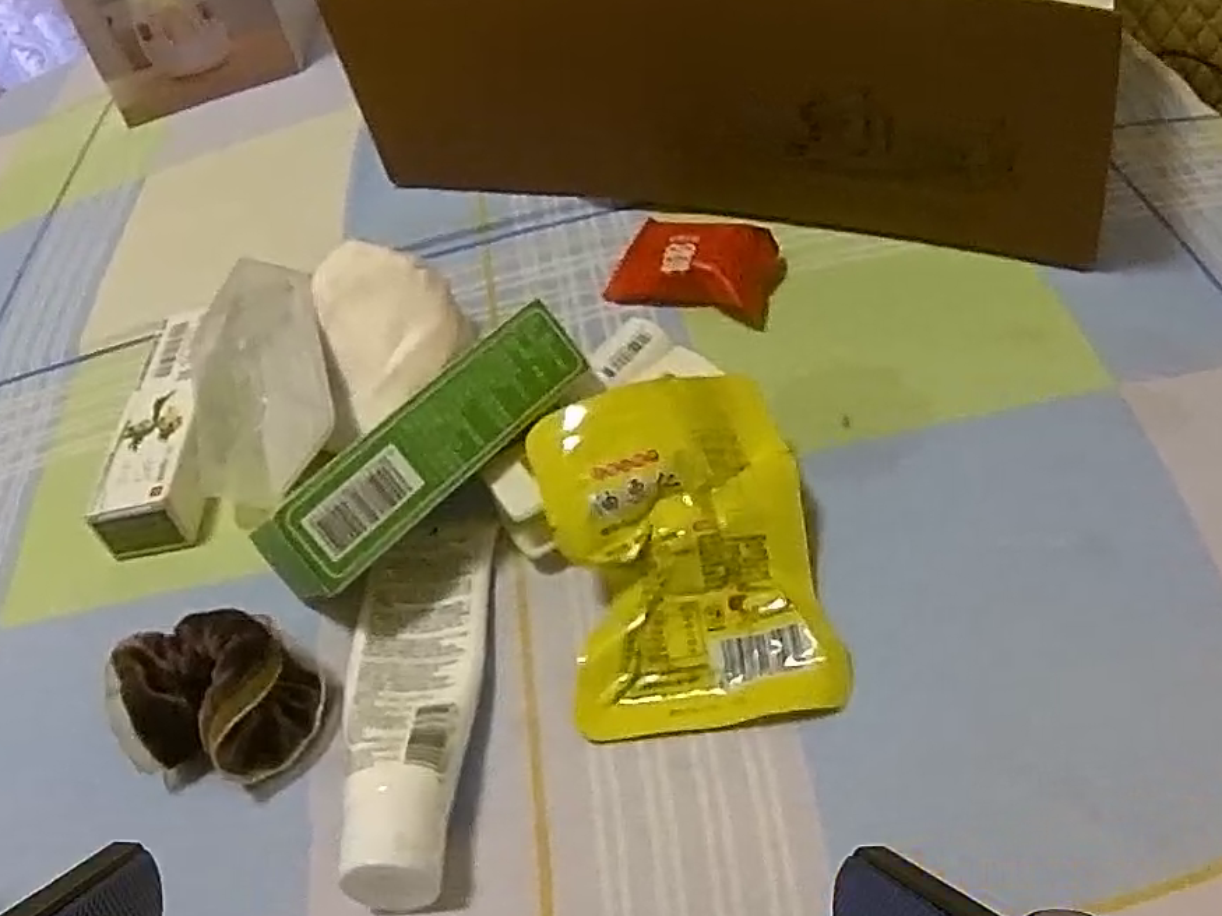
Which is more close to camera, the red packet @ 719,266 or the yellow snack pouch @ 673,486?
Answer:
the yellow snack pouch
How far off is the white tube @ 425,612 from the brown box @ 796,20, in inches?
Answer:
9.9 in
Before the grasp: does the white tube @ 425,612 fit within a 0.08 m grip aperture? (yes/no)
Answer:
yes
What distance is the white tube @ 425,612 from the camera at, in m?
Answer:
0.330 m
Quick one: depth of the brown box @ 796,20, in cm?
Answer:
32.4 cm
